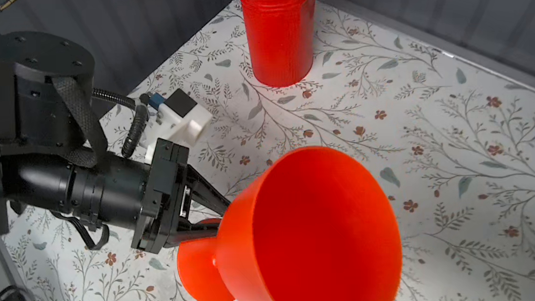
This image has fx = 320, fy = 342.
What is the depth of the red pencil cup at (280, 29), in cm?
47.8
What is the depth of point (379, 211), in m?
0.170
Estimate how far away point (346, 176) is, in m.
0.172
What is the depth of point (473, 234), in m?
0.386
